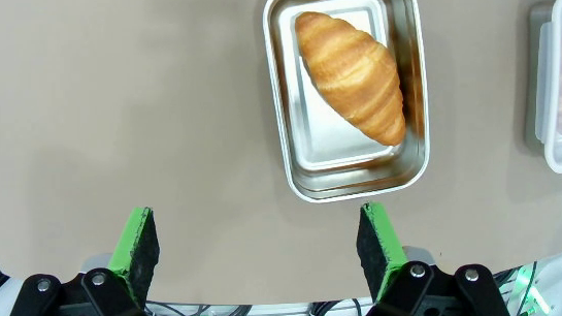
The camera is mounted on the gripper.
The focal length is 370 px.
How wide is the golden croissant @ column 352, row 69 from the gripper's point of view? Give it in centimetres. approximately 6.7 cm
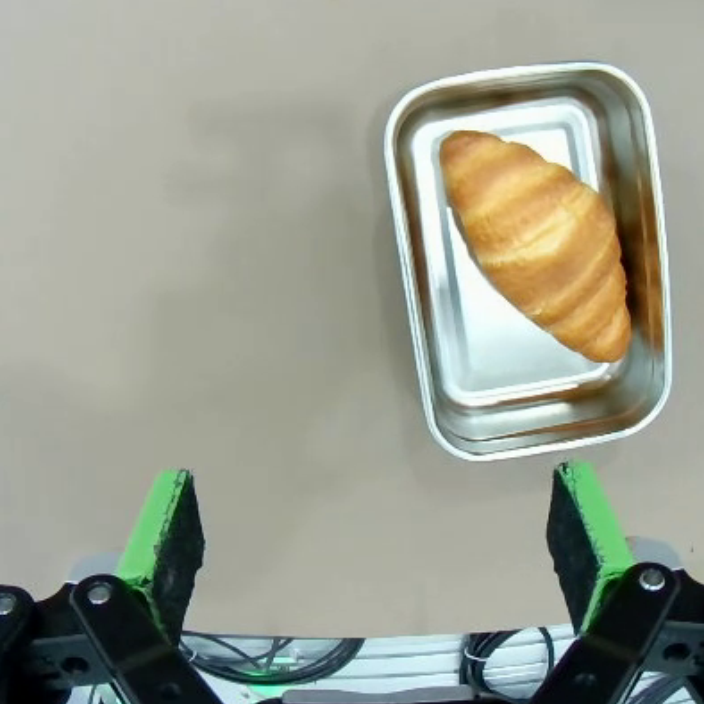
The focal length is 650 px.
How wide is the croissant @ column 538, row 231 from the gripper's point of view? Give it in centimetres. approximately 6.8 cm
